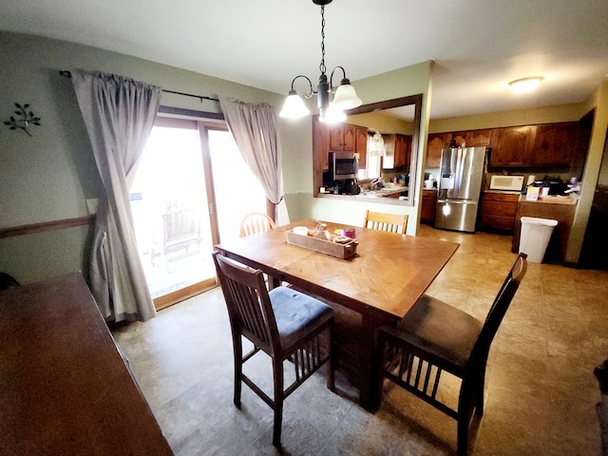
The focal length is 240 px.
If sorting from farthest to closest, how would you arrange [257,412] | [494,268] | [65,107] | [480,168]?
[480,168]
[494,268]
[65,107]
[257,412]

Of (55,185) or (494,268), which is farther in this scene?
(494,268)

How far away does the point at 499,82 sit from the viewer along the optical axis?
9.71 feet

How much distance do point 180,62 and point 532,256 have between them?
494cm

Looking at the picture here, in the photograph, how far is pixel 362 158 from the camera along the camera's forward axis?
180 inches

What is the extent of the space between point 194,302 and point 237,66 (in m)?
2.46

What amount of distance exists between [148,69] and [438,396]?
134 inches

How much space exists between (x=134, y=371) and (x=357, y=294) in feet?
5.72

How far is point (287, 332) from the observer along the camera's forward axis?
1297mm

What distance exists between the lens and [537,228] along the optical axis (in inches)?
132

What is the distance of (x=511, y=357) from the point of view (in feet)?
5.91

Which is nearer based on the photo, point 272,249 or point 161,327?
point 272,249

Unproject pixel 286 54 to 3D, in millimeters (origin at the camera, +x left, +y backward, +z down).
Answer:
(156, -2166, -1539)

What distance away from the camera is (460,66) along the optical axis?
248cm

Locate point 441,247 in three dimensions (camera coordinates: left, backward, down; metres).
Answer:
(-0.96, -1.70, 0.14)

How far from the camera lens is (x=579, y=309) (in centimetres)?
233

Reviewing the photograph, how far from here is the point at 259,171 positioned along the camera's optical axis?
120 inches

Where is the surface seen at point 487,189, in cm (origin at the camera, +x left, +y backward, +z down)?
(-371, -492, -78)

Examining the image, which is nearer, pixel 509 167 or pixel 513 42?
pixel 513 42

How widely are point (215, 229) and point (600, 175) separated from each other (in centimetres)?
464

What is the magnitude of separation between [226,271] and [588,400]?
226cm

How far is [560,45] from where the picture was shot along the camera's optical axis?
2061 mm

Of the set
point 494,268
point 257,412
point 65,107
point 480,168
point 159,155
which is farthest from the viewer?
point 480,168
